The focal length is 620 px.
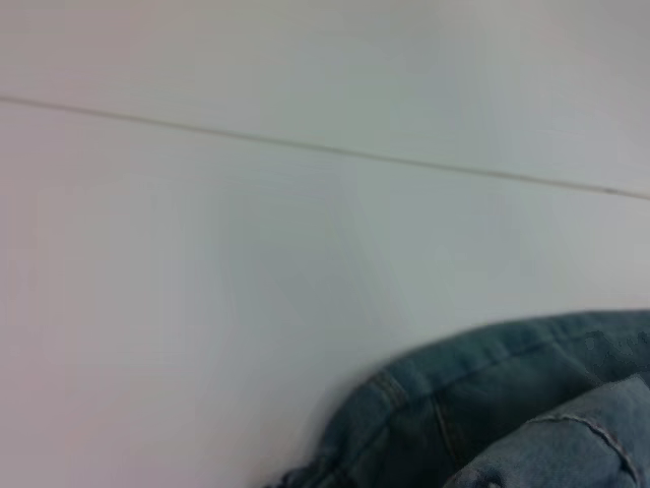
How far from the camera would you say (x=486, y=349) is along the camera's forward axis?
1.132 feet

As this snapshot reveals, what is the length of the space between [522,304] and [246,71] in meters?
0.240

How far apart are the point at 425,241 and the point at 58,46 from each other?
24.8cm

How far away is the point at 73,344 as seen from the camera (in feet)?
0.846

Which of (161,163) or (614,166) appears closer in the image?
(161,163)

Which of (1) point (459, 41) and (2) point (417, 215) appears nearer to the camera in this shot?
(2) point (417, 215)

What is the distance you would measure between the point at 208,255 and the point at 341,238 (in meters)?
0.087

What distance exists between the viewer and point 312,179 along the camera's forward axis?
1.273 ft

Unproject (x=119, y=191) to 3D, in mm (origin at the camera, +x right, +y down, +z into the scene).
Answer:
(-101, -28, 316)

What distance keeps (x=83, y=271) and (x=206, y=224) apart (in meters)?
0.070

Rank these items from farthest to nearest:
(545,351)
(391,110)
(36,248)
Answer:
(391,110)
(545,351)
(36,248)

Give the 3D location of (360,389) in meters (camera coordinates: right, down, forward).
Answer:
(0.020, 0.067, 0.293)

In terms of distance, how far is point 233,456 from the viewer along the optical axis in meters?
0.257

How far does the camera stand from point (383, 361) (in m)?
0.319

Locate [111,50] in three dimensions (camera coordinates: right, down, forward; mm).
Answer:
(-125, -119, 376)

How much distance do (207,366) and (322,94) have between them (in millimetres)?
242

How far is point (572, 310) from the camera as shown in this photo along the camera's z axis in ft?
1.385

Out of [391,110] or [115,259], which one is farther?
[391,110]

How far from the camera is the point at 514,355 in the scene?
0.351 metres

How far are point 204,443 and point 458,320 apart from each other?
172 millimetres

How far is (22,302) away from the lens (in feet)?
0.851

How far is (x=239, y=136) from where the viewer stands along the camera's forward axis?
382mm

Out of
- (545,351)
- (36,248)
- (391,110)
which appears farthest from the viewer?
(391,110)
